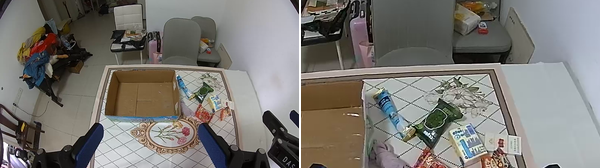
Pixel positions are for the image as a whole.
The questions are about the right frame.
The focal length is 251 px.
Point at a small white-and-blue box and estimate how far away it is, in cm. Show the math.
Location: (469, 143)
Opposite edges: (459, 127), (475, 158)
Apparent size = √((475 - 459)² + (158 - 127)²) = 35 px
Actual size ≈ 8.9 cm
Distance from the camera = focal length · actual size / apparent size = 251 · 8.9 / 35 = 63.8 cm
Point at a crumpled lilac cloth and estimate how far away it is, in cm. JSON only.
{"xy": [390, 158], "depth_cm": 57.0}
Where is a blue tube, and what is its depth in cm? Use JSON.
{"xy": [392, 112], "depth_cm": 66.5}
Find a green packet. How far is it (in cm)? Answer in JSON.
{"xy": [438, 121], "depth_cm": 65.0}
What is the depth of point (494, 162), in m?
0.576
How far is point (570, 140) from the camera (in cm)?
67.8
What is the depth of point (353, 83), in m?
0.617
